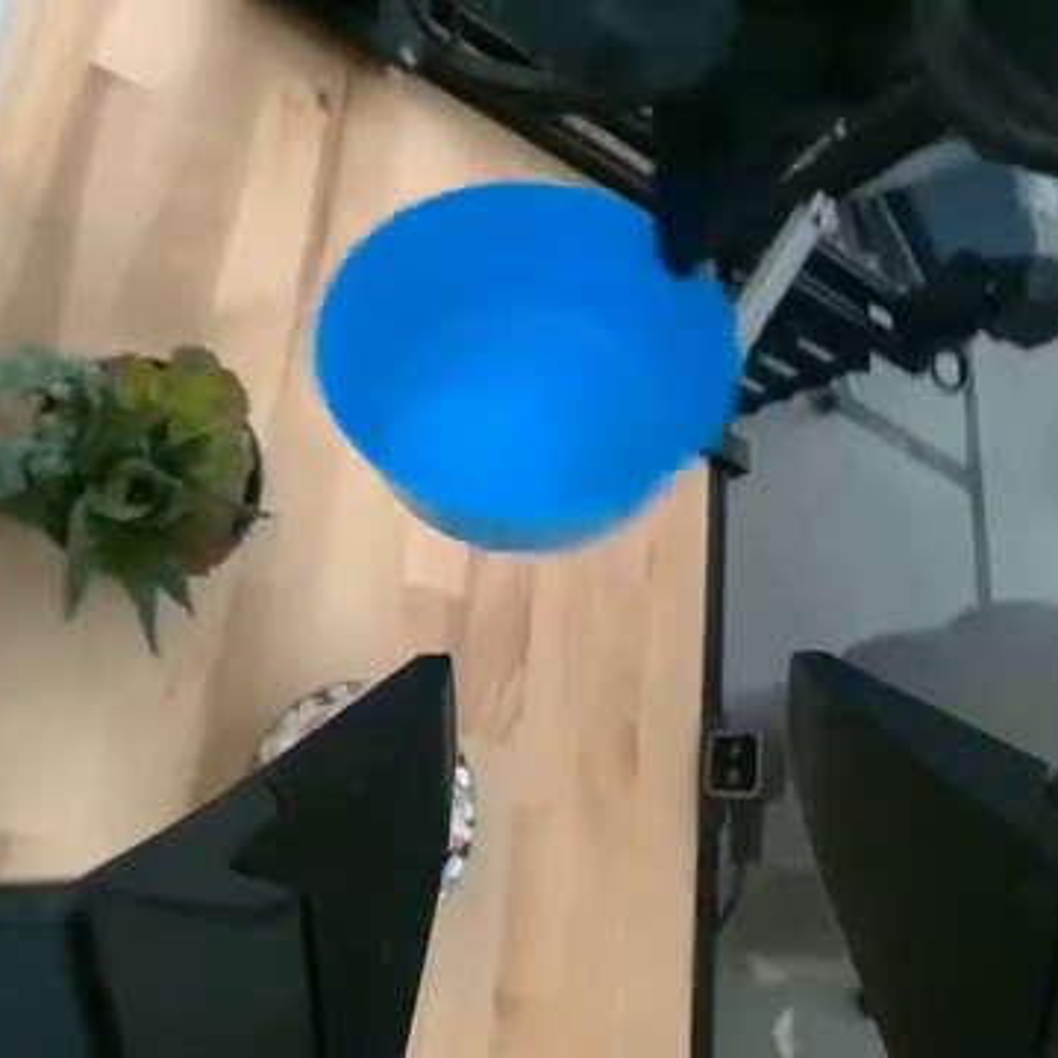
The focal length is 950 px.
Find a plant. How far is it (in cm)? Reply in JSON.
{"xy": [124, 468], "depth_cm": 36.4}
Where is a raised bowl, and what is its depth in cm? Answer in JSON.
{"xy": [521, 360], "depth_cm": 31.3}
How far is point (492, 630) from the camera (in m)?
0.580
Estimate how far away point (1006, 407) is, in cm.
272.7
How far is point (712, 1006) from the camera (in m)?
0.612
